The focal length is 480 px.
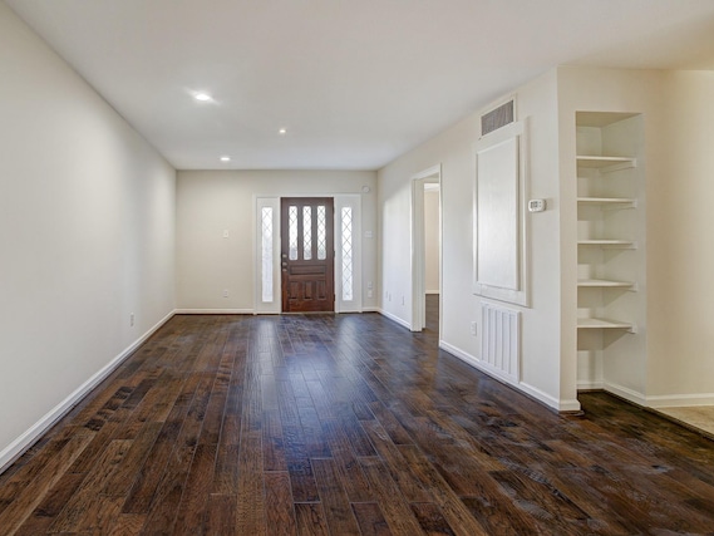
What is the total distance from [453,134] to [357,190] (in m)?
3.28

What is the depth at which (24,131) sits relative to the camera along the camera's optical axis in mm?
2693

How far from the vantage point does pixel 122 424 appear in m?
3.03

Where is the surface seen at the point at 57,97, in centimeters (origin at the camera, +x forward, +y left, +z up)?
(316, 201, 114)

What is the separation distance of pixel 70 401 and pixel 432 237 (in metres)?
8.77

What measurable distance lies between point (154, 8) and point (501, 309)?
3335 millimetres

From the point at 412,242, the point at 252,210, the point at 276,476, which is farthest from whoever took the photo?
the point at 252,210

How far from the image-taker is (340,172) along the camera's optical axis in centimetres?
823

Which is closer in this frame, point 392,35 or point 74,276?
point 392,35

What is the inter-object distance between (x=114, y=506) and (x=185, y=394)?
1.62m

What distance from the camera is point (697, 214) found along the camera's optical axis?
3.53 meters

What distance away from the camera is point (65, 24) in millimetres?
2729

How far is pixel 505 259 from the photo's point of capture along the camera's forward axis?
13.4 ft

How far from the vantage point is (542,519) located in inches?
78.7

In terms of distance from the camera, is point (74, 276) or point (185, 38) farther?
point (74, 276)

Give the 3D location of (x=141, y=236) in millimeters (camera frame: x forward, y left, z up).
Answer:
(5549, 2529, 367)

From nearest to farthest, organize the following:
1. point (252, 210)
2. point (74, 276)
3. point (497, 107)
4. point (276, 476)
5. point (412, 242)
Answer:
point (276, 476) → point (74, 276) → point (497, 107) → point (412, 242) → point (252, 210)

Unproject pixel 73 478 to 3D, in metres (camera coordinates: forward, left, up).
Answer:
(2.30, 1.38, -1.02)

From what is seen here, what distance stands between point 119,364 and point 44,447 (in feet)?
6.47

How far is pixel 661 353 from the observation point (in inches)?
139

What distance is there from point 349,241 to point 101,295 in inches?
187

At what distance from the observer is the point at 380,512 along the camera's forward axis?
2.04m

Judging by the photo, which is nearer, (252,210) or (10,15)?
(10,15)
